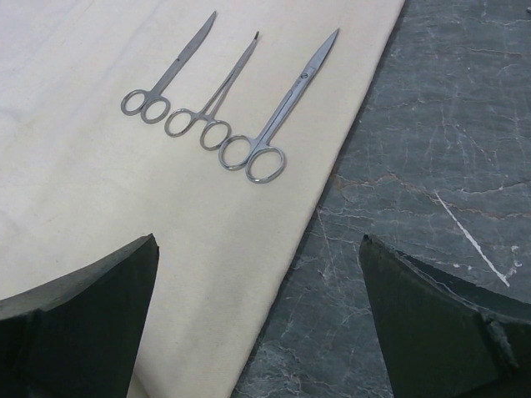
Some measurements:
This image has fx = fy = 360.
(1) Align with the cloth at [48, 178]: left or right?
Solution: Left!
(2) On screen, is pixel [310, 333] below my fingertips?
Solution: Yes.
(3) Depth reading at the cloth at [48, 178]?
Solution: The depth is 311 millimetres.
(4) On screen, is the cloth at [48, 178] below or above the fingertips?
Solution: In the photo, the cloth at [48, 178] is above the fingertips.
